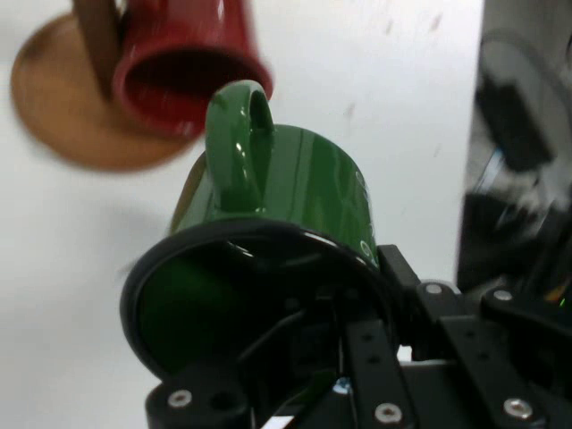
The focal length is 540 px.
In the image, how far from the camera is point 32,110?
0.38 meters

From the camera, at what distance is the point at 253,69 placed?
1.035ft

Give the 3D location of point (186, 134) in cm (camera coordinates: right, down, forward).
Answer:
(-6.9, -5.5, 37.1)

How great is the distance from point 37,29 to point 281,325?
0.38 m

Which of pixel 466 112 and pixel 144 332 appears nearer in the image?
pixel 144 332

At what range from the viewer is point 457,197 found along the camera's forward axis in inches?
16.70

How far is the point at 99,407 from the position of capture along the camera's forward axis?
0.36m

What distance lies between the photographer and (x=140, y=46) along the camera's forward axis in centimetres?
29.7

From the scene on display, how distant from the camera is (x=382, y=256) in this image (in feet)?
0.61

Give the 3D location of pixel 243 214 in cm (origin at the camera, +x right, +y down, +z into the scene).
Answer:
(-1.2, 0.0, 14.6)

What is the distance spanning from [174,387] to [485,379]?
0.06 m

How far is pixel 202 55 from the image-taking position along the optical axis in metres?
0.36

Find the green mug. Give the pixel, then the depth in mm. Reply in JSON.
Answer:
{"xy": [278, 206], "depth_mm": 151}

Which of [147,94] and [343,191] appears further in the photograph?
[147,94]

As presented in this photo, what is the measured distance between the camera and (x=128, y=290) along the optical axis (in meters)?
0.15

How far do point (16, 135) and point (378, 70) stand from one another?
11.18 inches

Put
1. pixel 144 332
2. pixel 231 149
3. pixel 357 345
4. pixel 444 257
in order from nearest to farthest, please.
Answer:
pixel 357 345 < pixel 231 149 < pixel 144 332 < pixel 444 257

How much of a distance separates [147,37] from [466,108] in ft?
0.88
